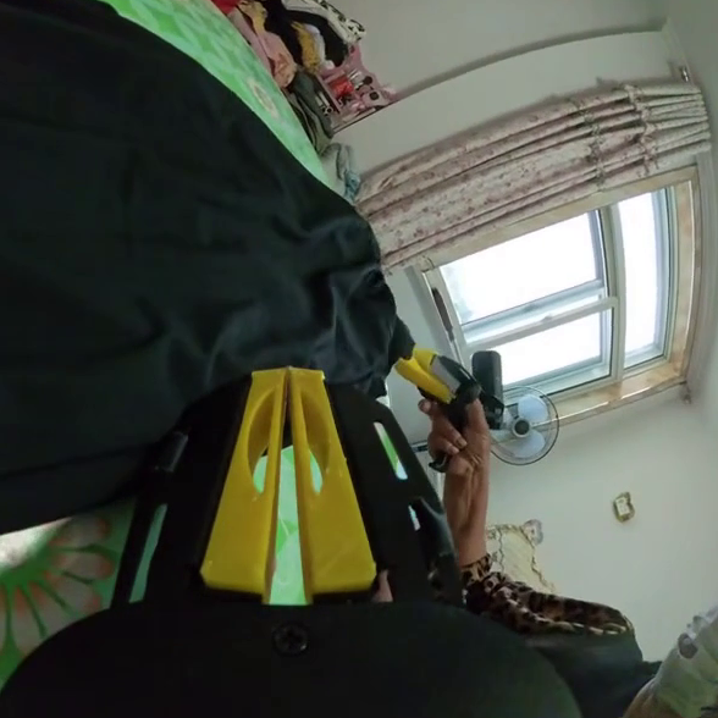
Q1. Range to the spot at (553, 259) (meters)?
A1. Approximately 2.27 meters

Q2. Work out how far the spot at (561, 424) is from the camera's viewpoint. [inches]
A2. Approximately 111 inches

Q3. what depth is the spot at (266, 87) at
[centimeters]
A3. Approximately 43 centimeters

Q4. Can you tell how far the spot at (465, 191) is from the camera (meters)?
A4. Approximately 1.55 meters

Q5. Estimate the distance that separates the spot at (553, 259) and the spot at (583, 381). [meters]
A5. Approximately 1.18 meters

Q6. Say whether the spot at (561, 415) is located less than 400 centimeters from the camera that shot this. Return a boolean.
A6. True

